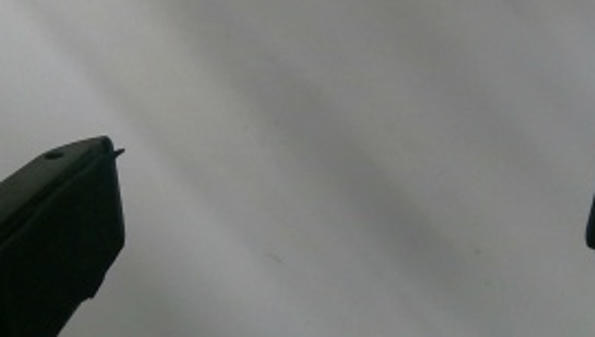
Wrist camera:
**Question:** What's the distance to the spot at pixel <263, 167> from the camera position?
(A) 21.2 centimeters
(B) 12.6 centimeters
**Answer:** (A)

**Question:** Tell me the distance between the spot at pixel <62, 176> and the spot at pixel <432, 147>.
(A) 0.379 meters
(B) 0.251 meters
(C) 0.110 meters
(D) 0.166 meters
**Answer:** (D)

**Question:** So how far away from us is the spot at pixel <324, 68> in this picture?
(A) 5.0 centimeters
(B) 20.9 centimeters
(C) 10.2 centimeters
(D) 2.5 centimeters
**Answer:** (B)

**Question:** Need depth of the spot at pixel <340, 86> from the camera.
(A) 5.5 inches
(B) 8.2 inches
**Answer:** (B)

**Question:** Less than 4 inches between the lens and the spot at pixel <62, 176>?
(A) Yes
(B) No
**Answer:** (A)

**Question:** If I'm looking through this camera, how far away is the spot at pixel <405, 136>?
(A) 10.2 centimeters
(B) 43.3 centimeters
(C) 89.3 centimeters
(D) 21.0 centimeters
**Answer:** (D)

